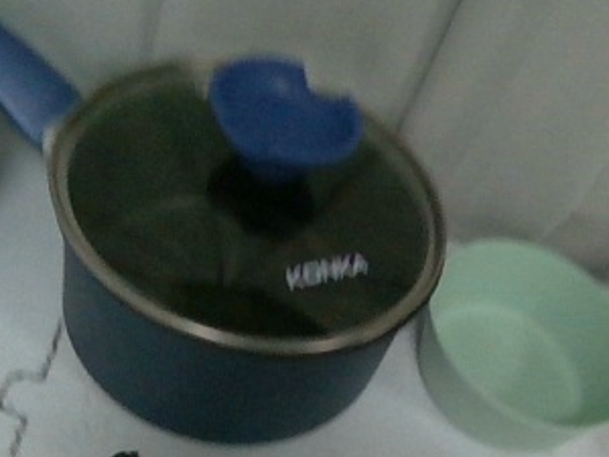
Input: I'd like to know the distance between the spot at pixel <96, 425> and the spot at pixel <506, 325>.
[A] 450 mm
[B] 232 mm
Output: B
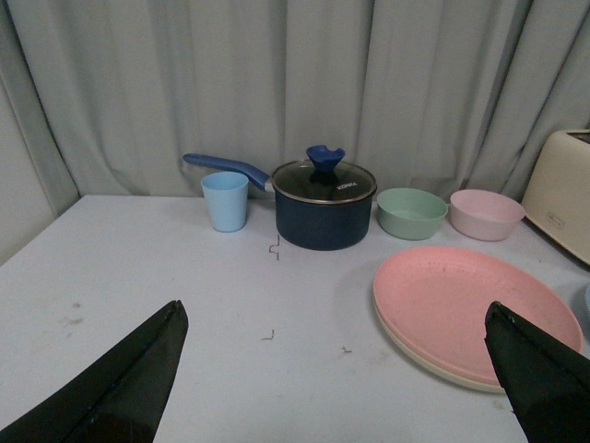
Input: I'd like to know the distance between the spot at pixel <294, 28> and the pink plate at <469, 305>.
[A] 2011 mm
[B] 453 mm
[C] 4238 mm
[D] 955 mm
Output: B
